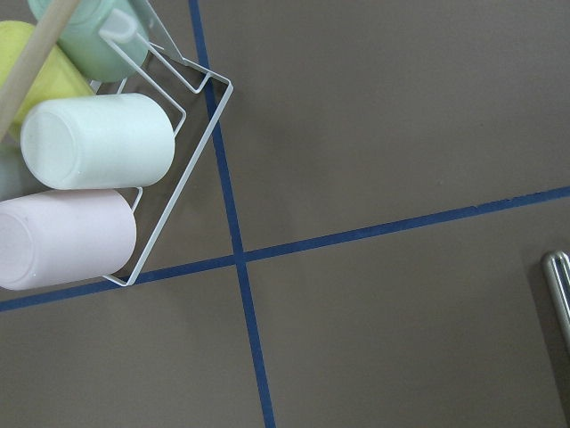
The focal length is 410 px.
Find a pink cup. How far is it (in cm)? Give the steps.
Position in the image: (62, 236)
Opposite edges: (57, 191), (72, 281)
Apparent size = sqrt((72 - 57)^2 + (281 - 191)^2) = 91 px
True size ≈ 6.3 cm
Distance from the camera = focal length * true size / apparent size = 410 * 6.3 / 91 = 28.4 cm
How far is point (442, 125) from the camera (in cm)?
41.0
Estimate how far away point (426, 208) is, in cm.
40.4
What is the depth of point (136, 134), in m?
0.297
